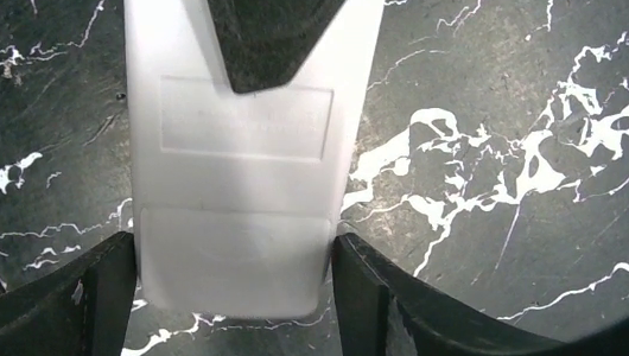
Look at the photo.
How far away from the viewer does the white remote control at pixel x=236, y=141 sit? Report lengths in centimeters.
11.6 cm
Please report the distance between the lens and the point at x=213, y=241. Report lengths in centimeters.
12.9 cm
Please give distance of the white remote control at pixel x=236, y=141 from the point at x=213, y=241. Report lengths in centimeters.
2.9 cm
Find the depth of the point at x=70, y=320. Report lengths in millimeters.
91 mm
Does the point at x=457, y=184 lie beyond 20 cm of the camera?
yes
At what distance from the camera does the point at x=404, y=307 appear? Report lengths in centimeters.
8.9 cm
